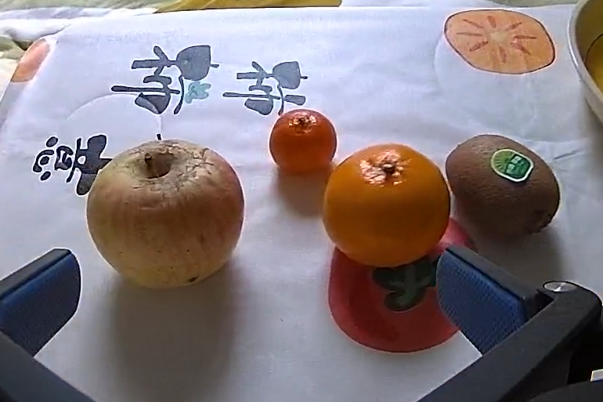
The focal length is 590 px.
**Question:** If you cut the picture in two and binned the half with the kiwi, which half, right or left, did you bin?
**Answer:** Right.

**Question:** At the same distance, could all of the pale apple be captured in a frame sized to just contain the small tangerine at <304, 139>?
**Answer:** No.

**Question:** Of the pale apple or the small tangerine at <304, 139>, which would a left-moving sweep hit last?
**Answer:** The pale apple.

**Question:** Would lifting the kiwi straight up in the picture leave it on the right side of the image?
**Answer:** Yes.

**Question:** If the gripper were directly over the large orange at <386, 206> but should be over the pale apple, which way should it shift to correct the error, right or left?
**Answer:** Left.

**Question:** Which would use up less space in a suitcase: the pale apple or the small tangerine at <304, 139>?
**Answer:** The small tangerine.

